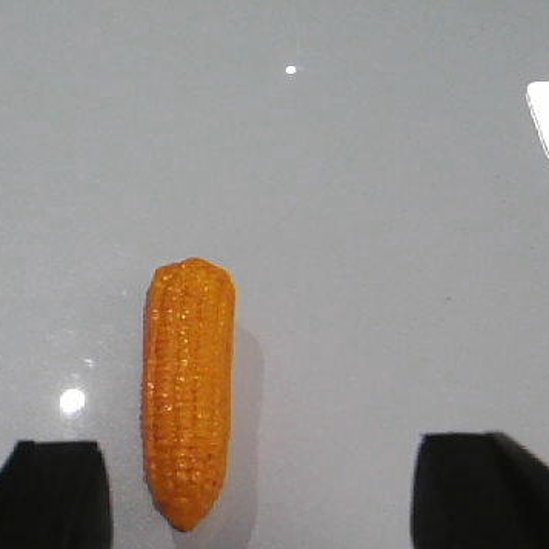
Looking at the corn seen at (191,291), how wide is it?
4 centimeters

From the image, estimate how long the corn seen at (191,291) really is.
13 centimeters

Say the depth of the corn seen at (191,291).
37 centimeters

